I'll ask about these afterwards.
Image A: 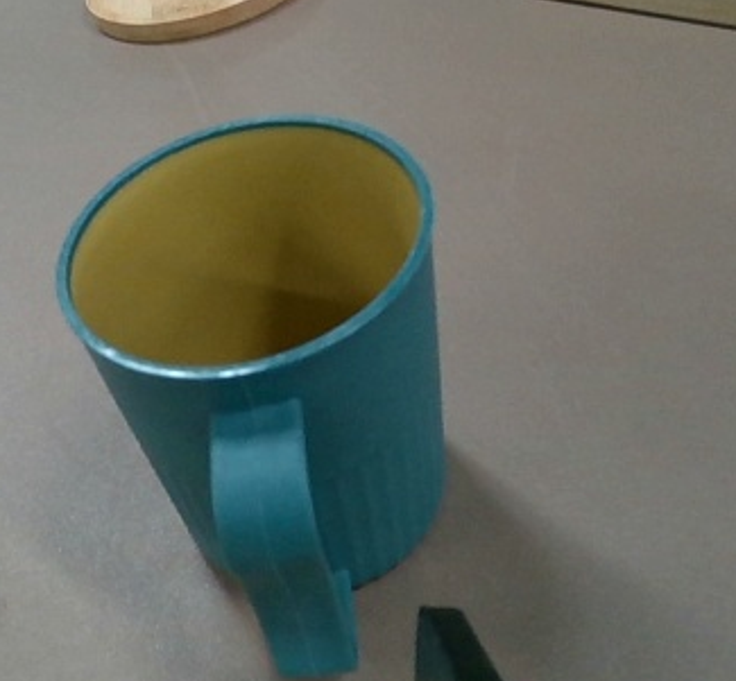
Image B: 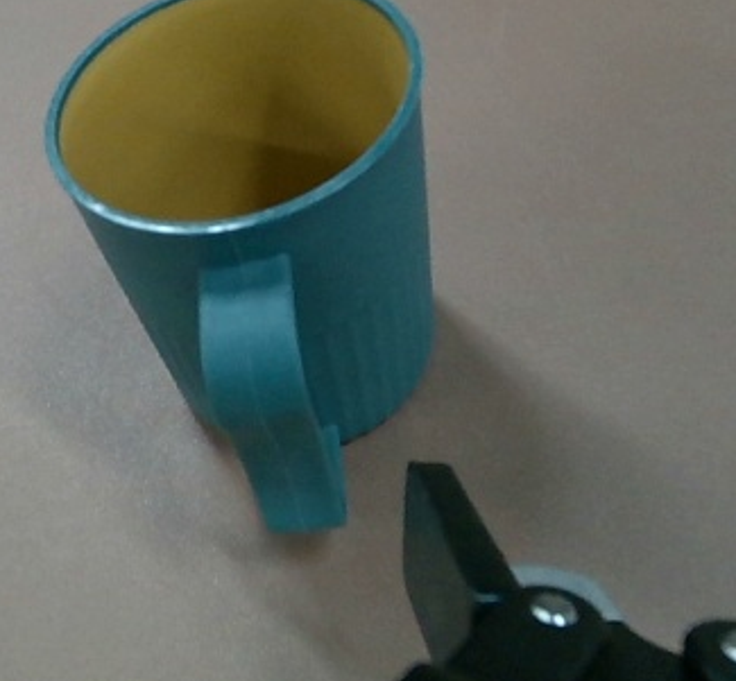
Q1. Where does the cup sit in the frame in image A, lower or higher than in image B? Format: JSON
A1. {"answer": "lower"}

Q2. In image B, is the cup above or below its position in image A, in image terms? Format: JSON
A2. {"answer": "above"}

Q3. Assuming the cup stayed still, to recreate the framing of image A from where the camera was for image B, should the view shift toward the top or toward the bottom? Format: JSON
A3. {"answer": "toward the top"}

